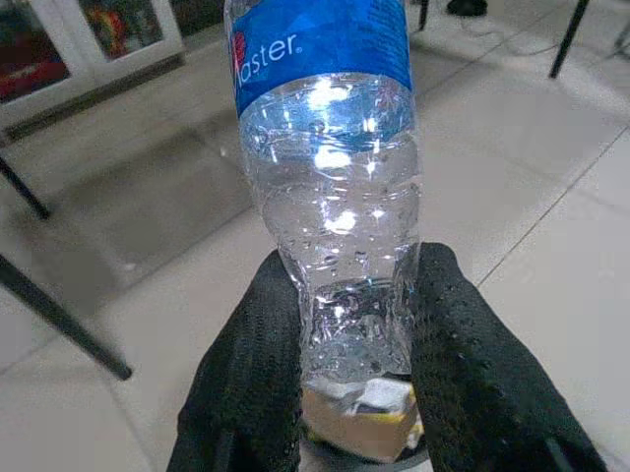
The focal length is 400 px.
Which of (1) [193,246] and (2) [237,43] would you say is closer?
(2) [237,43]

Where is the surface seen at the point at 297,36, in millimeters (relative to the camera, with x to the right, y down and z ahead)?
(-4, -40, 80)

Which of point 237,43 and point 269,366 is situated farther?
point 237,43

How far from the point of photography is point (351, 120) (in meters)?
0.08

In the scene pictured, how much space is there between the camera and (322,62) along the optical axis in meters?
0.08

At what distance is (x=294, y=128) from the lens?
0.08m

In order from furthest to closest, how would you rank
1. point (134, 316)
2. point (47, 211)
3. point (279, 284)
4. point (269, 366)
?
point (47, 211)
point (134, 316)
point (279, 284)
point (269, 366)

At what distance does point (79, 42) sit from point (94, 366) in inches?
40.98

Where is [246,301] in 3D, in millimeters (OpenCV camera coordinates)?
(-14, 13, 80)

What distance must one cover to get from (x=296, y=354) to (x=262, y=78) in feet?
0.18

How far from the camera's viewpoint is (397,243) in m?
0.09

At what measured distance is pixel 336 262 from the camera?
0.09 metres

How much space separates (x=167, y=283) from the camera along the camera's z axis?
35.30 inches

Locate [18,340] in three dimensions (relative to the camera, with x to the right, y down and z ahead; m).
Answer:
(-0.626, 0.222, 0.840)

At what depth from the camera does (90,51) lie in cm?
129.8

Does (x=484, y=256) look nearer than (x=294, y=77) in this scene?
No

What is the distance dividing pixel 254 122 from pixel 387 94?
0.096 ft

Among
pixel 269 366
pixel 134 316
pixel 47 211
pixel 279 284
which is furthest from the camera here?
pixel 47 211

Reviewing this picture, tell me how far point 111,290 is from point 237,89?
930 millimetres

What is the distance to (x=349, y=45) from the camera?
0.263ft

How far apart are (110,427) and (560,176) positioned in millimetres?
1160

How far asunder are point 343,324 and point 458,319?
0.03m

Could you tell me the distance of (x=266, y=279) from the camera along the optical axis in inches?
3.42
